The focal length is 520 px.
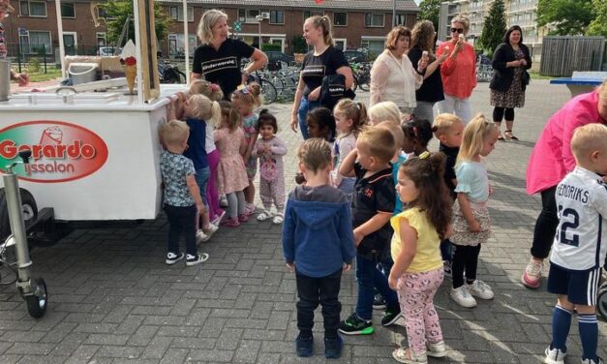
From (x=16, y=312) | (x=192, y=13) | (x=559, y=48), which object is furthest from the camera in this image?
(x=192, y=13)

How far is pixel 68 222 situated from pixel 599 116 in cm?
374

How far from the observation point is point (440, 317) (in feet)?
11.2

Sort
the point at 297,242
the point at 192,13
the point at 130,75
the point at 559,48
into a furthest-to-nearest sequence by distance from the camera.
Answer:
the point at 192,13 → the point at 559,48 → the point at 130,75 → the point at 297,242

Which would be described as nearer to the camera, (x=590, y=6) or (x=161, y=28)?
(x=161, y=28)

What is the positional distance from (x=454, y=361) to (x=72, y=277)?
2844 millimetres

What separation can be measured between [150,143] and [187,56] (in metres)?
2.62

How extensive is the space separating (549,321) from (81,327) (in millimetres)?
2973

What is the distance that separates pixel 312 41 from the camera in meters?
5.33

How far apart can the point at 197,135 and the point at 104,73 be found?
14.7 ft

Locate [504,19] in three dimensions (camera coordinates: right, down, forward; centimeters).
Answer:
(2293, -1846, 5972)

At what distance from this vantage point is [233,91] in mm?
5633

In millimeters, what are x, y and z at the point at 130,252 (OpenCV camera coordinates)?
(-1501, 608, 4543)

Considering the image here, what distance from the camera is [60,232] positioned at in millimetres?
3955

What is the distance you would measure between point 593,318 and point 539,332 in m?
0.56

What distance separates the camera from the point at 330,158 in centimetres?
282

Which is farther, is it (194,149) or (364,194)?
(194,149)

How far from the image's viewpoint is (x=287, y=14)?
183 feet

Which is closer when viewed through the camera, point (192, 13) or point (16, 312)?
point (16, 312)

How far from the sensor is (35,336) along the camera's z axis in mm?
3184

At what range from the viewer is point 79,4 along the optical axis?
49.7 m

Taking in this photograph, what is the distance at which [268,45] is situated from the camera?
50.4 metres

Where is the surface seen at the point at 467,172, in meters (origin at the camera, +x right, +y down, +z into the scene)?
(1.05, -0.06, 3.38)
